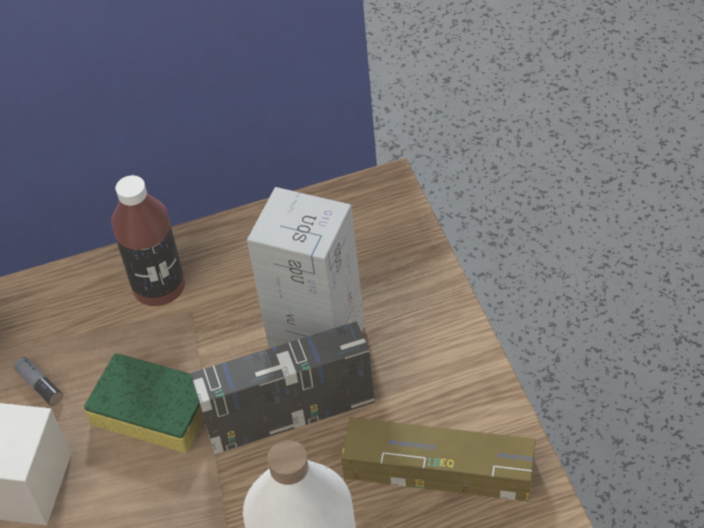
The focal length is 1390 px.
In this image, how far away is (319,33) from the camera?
5.615ft

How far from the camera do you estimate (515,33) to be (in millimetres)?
2932

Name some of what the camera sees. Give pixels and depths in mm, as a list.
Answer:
- bottle (146, 245): 1475 mm

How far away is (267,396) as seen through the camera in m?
1.379

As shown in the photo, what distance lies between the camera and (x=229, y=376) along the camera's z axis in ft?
4.489

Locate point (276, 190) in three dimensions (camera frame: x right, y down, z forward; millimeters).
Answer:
(-75, -73, 1380)

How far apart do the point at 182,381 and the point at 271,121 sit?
47.2 cm

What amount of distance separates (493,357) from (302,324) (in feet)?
0.696

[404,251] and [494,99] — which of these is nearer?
[404,251]

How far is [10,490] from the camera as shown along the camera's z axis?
1339mm

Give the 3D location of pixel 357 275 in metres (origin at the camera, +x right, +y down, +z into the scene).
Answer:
(0.006, 0.012, 1.443)

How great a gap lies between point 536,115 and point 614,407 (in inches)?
27.50

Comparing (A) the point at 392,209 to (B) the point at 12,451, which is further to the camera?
(A) the point at 392,209

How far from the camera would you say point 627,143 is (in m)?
2.711

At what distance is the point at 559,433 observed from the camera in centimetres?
230.7

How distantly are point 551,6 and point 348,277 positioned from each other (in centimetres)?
172.1

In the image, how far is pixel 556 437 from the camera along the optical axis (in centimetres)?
230.2

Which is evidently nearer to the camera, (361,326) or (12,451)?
(12,451)
